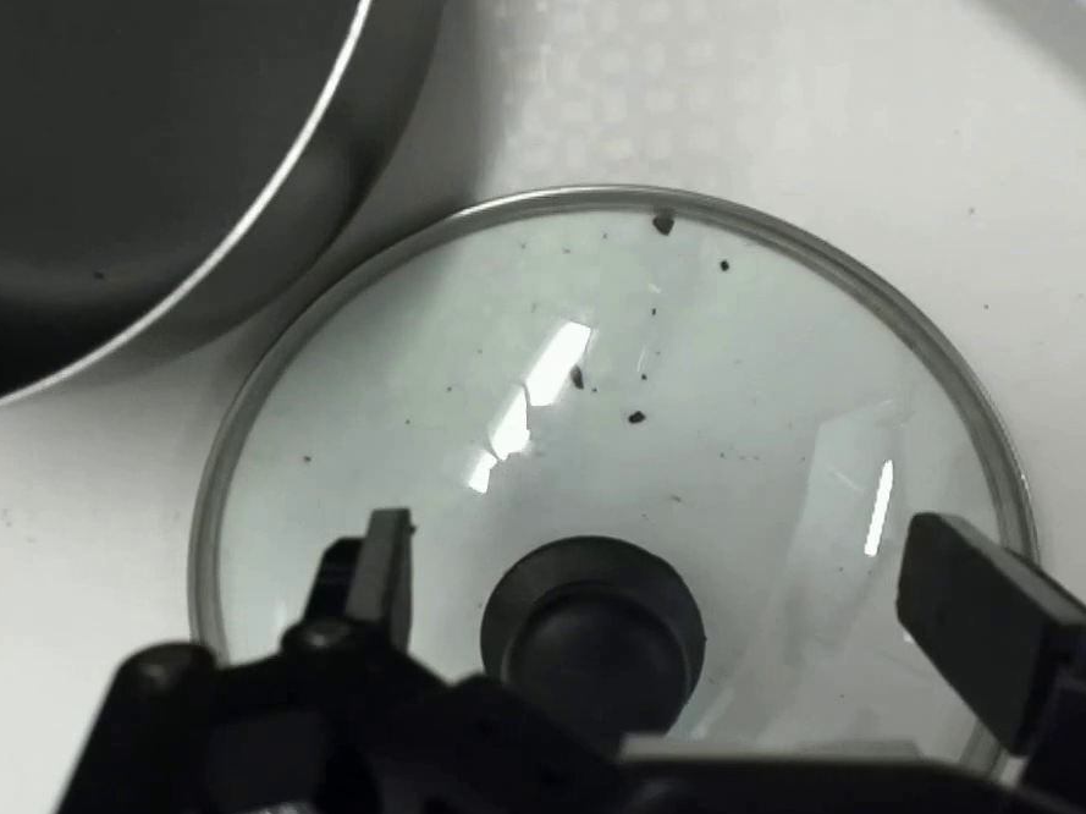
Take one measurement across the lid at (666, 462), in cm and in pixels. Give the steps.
True size ≈ 23.7 cm
Edges: (245, 389), (1033, 527)
Size in pixels = √((1033 − 245)² + (527 − 389)²) = 800 px
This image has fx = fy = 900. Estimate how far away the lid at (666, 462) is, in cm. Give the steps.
Depth = focal length × true size / size in pixels = 900 × 23.7 / 800 = 26.7 cm
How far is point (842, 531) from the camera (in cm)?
26.7
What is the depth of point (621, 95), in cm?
25.9
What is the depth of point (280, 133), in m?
0.27
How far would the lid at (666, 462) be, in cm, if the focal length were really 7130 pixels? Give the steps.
Depth = focal length × true size / size in pixels = 7130 × 23.7 / 800 = 211.2 cm
